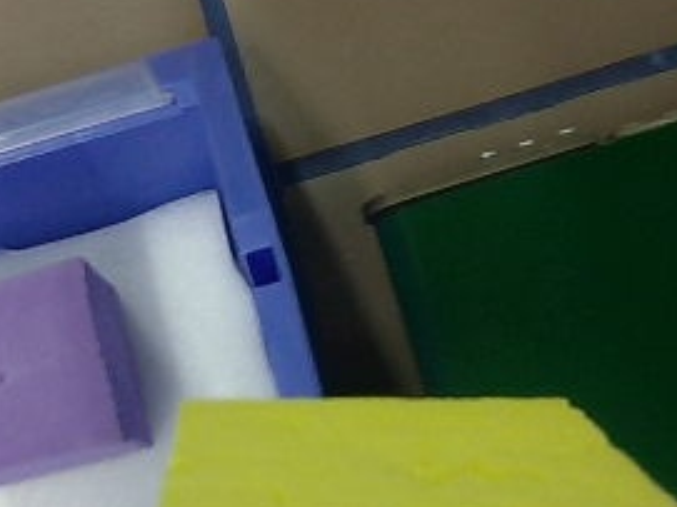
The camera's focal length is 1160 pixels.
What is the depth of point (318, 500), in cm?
12.6
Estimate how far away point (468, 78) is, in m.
0.47
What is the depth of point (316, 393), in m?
0.31
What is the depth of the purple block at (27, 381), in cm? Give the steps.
Real span ≈ 6.2 cm
Opposite edges: (3, 281), (49, 470)
Span in pixels = √((49 - 3)² + (470 - 281)²) = 195 px
Depth = focal length · real span / span in pixels = 1160 · 6.2 / 195 = 36.9 cm
